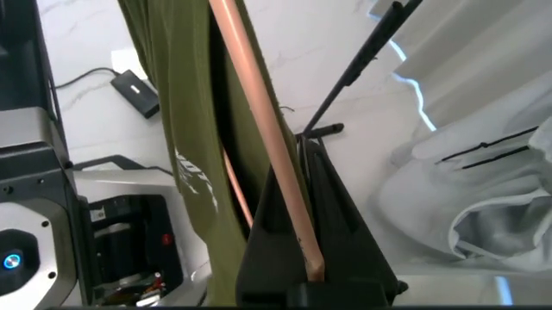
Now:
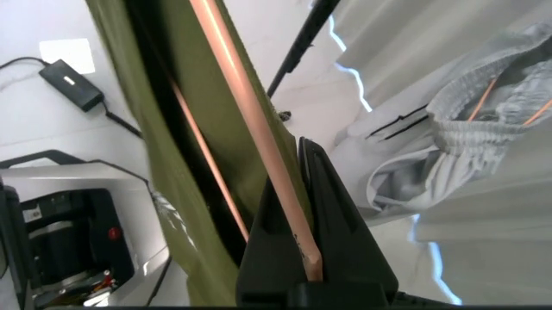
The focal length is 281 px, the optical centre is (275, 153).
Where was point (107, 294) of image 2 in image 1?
[157, 298]
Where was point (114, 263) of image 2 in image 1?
[164, 268]
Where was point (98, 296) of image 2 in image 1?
[149, 298]
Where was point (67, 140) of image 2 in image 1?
[130, 146]
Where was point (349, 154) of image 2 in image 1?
[415, 179]
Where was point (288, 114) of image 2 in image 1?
[341, 126]
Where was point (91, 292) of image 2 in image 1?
[143, 292]
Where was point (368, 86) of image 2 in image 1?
[429, 98]
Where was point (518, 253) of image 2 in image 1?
out of view
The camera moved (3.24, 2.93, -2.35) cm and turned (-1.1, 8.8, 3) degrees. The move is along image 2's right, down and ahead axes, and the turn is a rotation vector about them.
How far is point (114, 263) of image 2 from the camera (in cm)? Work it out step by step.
Same point in image 1: (164, 268)
Lens distortion: small
Corrected for the turn = (164, 268) rotated by (1.1, -8.8, -3) degrees = (118, 277)
Parallax in y = 277 - 263 = 14 px
Pixels from centre = 277 - 153 = 124 px
Depth = (focal length × move down - pixels from centre × move ahead) / parallax = (281 × 2.93 - 124 × (-2.35)) / 14 = (823.33 - (-291.4)) / 14 = 1114.73 / 14 = 79.6 cm
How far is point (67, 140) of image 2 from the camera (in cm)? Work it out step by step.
Same point in image 1: (130, 146)
Lens distortion: small
Corrected for the turn = (130, 146) rotated by (1.1, -8.8, -3) degrees = (70, 149)
Parallax in y = 149 - 140 = 9 px, too small to triangulate
Depth by eye ≈ 100.7 cm
